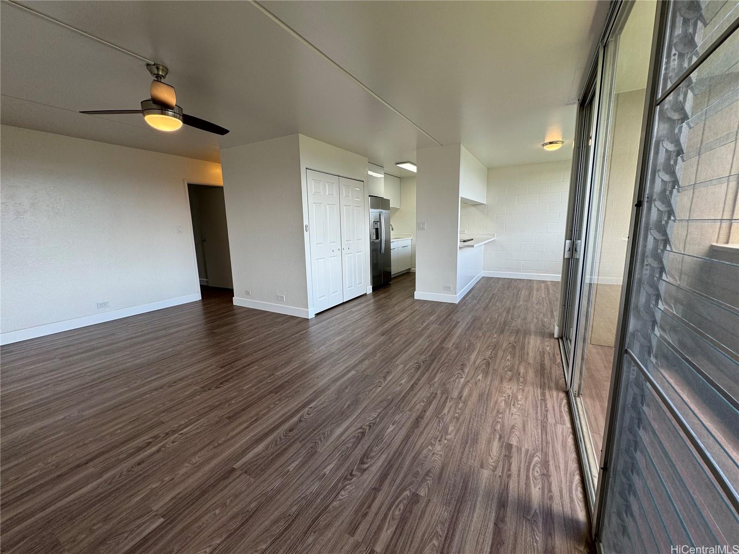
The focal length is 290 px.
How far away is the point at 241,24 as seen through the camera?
175 centimetres

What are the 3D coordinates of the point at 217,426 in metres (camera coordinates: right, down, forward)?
(-1.05, 1.04, 1.99)

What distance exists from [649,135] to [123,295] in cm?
594

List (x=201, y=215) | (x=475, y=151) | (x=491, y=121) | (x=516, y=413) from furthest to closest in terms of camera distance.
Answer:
(x=201, y=215) → (x=475, y=151) → (x=491, y=121) → (x=516, y=413)

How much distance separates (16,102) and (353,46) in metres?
3.33

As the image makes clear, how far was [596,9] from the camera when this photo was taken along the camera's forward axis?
1.67 m

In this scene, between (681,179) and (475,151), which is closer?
(681,179)

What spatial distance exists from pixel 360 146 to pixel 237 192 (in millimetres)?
2057

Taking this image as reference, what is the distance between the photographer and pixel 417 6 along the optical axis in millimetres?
1627

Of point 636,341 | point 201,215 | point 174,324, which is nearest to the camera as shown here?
point 636,341

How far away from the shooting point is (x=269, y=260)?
4461 millimetres

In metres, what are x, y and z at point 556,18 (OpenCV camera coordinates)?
(1.13, -1.56, 1.74)

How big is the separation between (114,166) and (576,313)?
6.03 meters

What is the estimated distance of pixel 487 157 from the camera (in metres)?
5.52

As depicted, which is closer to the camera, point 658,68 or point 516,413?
point 658,68

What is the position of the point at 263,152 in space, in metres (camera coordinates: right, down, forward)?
(-1.52, -1.80, 4.16)

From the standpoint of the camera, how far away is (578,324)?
2.07 meters

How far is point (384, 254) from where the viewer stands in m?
6.11

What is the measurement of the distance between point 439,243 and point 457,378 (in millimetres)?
2680

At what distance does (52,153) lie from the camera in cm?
369

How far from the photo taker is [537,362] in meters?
2.77

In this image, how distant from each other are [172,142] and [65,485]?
4.21 metres

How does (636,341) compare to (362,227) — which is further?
(362,227)
